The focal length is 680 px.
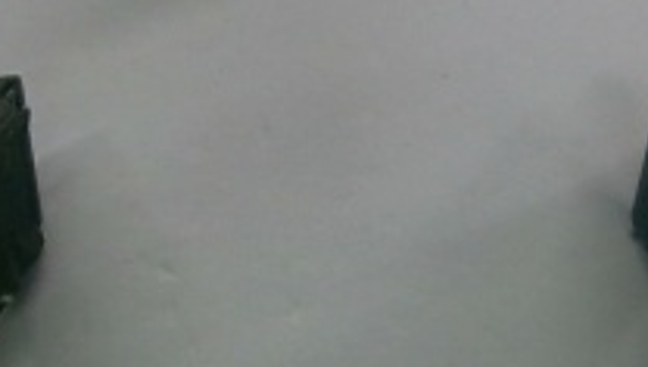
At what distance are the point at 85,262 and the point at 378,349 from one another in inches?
1.74

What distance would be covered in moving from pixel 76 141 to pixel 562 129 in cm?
7.7

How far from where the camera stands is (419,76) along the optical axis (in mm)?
110

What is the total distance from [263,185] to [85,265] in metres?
0.029

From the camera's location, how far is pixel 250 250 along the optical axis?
0.330 ft

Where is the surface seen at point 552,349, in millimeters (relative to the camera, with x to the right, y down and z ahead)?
(32, 23, 98)

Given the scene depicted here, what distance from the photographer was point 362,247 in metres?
0.101

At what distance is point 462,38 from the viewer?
0.113m

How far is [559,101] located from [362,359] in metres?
0.051

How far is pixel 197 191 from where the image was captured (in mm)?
103

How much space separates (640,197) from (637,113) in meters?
0.016

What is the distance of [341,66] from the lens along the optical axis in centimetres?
11.0

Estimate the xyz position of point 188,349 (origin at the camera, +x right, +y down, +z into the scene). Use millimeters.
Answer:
(-19, 23, 96)

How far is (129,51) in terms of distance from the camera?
4.34 inches

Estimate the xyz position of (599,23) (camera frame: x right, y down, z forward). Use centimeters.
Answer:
(4.7, -2.7, 11.5)

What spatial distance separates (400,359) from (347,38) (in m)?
0.051

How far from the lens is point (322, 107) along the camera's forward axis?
0.355ft

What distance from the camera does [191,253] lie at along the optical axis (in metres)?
0.100
